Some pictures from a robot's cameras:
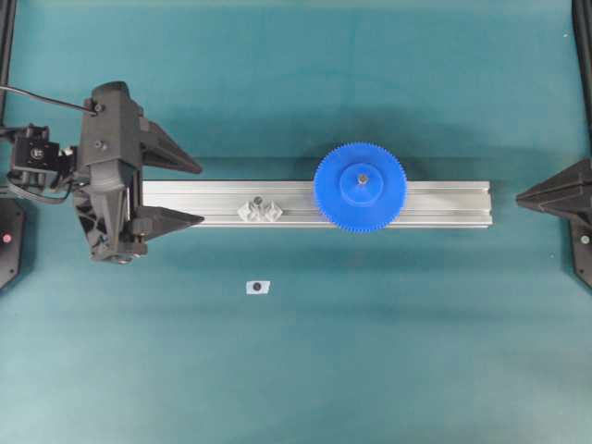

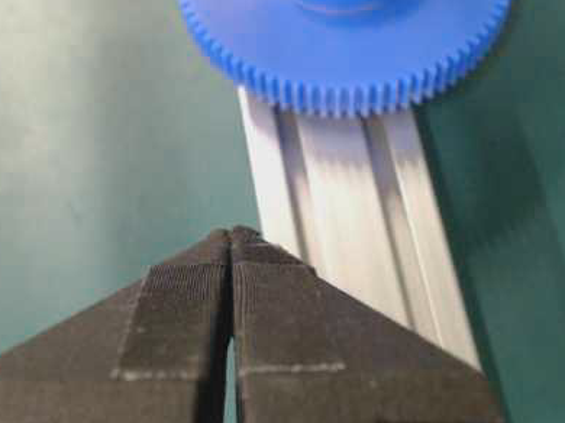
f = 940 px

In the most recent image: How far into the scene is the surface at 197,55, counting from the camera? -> It's roughly 38.4 cm from the lens.
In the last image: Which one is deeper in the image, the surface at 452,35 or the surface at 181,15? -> The surface at 181,15 is further away.
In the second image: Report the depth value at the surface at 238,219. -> The surface at 238,219 sits about 34.7 cm away.
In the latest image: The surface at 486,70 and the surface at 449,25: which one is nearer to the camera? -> The surface at 449,25 is closer to the camera.
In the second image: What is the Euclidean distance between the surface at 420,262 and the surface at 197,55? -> About 12.9 cm, straight-line.
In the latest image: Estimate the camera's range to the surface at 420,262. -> The camera is 32.5 cm from the surface at 420,262.
